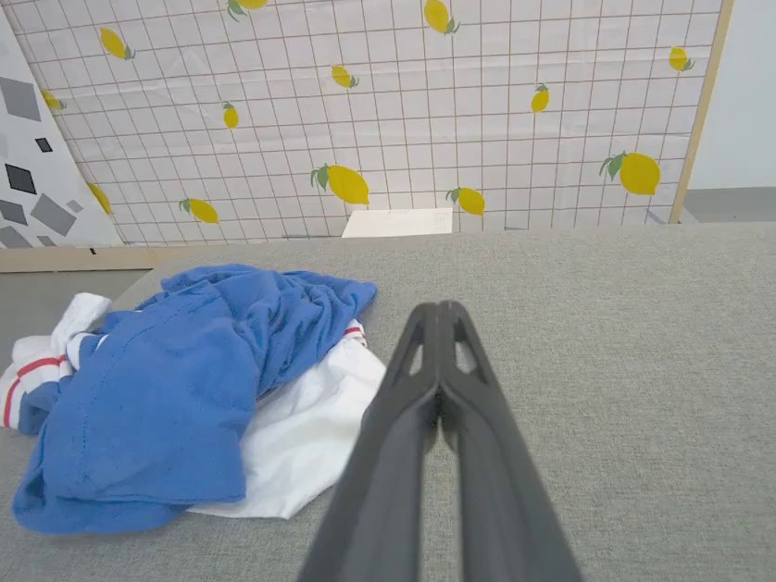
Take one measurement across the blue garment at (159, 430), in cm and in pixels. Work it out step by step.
Actual size ~ 19.0 cm
Edges: (93, 532), (264, 270)
Size in pixels = sqrt((264 - 93)**2 + (532 - 270)**2) = 313 px
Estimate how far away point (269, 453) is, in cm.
23.3
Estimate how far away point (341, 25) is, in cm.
76.4
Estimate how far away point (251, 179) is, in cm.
94.4
